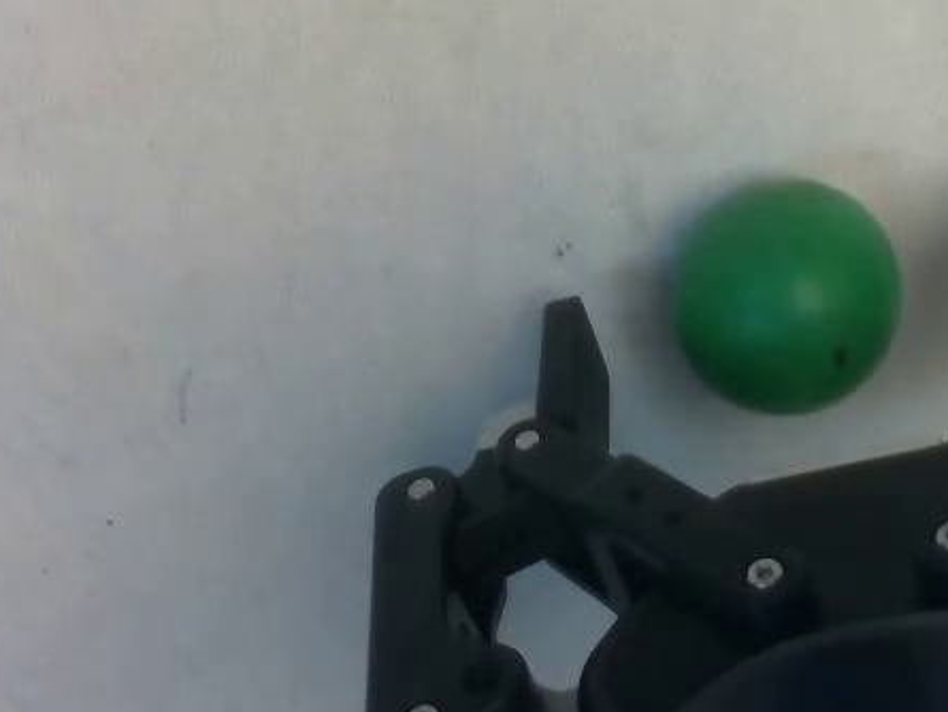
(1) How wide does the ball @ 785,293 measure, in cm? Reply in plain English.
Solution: For the ball @ 785,293, the width is 4.2 cm.
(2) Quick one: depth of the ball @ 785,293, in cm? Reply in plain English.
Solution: Seen from the camera, the ball @ 785,293 lies at a depth of 22.4 cm.
